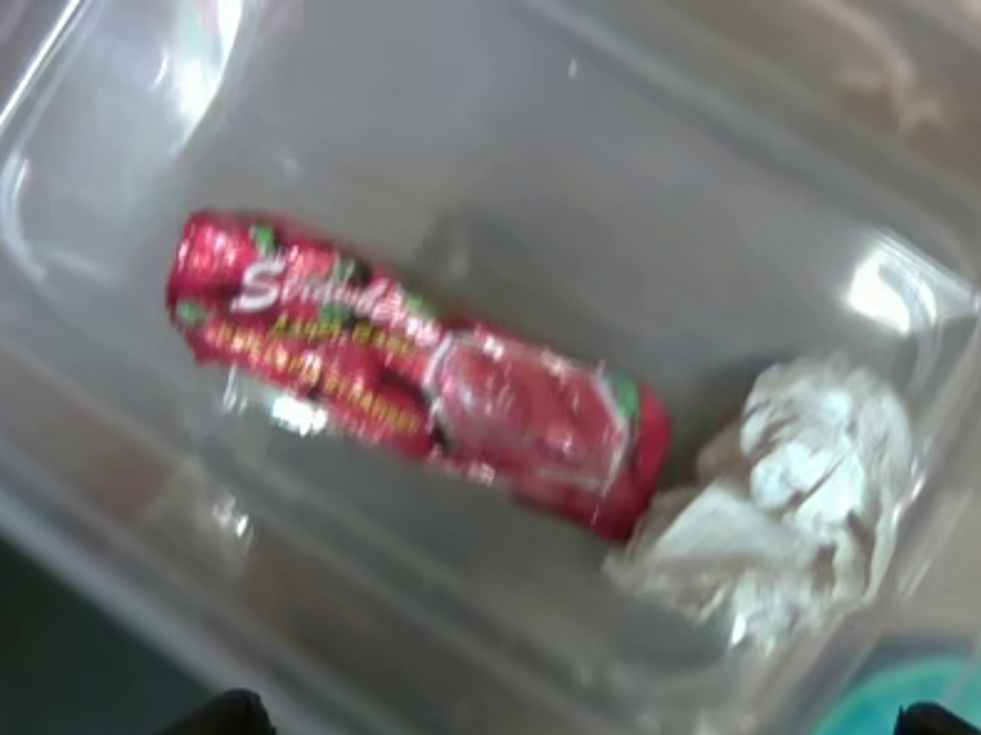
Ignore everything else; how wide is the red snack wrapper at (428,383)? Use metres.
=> 0.040 m
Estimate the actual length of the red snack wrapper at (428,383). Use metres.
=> 0.139 m
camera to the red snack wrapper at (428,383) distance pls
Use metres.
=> 0.214 m
